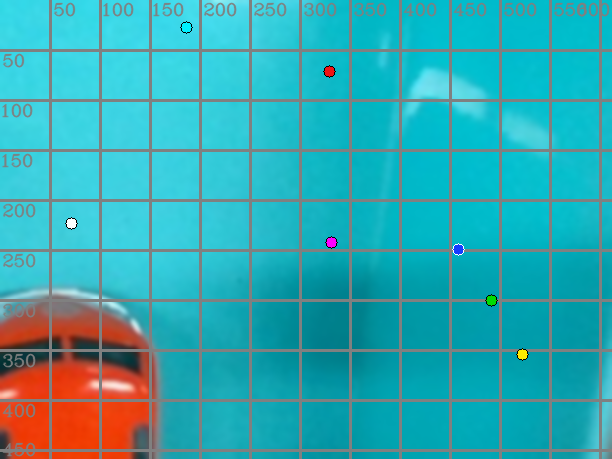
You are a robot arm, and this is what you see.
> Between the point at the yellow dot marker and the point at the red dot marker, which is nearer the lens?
The point at the yellow dot marker
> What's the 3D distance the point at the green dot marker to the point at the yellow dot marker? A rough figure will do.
2 centimetres
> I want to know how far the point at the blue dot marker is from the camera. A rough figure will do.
24 centimetres
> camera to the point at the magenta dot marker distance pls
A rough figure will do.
27 centimetres
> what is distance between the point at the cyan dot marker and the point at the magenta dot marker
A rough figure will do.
7 centimetres
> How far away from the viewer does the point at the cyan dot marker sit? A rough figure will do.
25 centimetres
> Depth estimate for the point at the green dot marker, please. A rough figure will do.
23 centimetres
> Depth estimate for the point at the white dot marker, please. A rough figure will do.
25 centimetres
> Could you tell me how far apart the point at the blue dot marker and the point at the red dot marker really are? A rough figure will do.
6 centimetres
